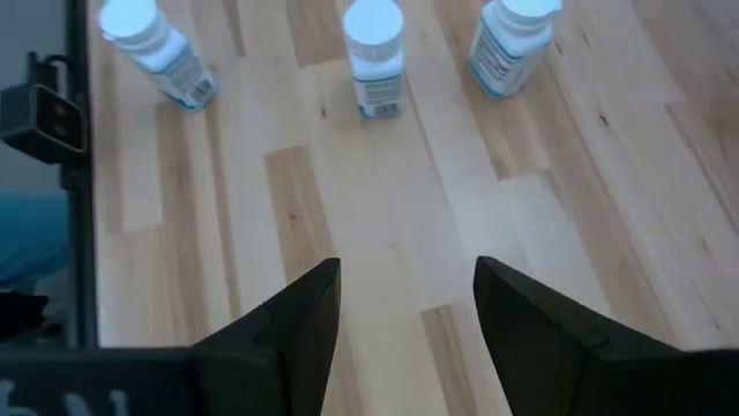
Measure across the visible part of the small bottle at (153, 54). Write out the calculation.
Actual size ≈ 3.8 cm
Opposite edges: (141, 68), (177, 30)
Size in the image = √((177 - 141)² + (68 - 30)²) = 52 px
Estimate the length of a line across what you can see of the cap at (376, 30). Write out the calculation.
Actual size ≈ 3.8 cm
Opposite edges: (344, 30), (403, 30)
Size in the image = 403 - 344 = 59 px
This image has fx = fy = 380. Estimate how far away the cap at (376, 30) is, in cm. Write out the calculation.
Depth = focal length · actual size / size in the image = 380 · 3.8 / 59 = 24.5 cm
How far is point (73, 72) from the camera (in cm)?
33.9
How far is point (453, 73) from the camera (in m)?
0.325
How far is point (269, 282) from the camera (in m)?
0.277
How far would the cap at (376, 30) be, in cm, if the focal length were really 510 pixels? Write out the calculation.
Depth = focal length · actual size / size in the image = 510 · 3.8 / 59 = 32.8 cm
